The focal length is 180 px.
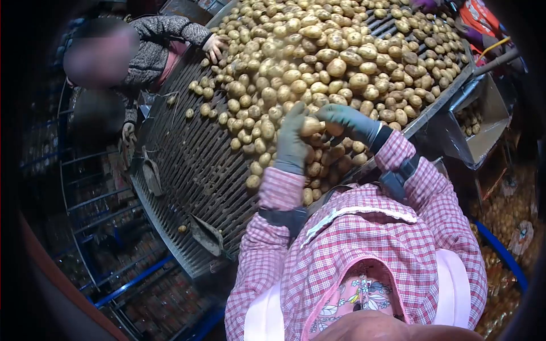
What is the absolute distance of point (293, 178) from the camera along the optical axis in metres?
0.37

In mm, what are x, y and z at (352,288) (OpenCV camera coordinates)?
(80, 123, 160)

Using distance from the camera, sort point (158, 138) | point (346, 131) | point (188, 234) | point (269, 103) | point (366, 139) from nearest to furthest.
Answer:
point (366, 139), point (346, 131), point (269, 103), point (158, 138), point (188, 234)

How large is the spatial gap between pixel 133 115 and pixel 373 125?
117.6cm

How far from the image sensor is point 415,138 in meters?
1.07

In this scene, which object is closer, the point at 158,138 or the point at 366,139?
the point at 366,139

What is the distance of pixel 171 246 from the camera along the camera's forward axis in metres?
1.06

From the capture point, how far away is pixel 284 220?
394 mm

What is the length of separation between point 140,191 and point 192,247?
0.68 metres

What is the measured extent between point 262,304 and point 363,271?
0.14 metres

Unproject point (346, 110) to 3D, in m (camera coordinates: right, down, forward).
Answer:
(0.144, -0.158, 0.355)

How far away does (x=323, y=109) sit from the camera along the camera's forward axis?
39.7 centimetres

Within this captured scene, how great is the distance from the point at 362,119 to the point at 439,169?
56.1 cm

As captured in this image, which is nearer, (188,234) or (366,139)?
(366,139)

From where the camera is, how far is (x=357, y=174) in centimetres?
51.0

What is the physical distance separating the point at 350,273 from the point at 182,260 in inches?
51.65

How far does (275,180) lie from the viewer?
0.37 meters

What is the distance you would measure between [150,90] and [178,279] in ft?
12.39

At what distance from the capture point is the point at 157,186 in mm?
937

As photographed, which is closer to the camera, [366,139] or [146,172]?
[366,139]

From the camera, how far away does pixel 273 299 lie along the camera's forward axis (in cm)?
20.8

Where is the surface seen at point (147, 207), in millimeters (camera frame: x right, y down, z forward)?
(-1076, 213, 1075)

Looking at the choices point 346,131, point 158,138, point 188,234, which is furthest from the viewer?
point 188,234
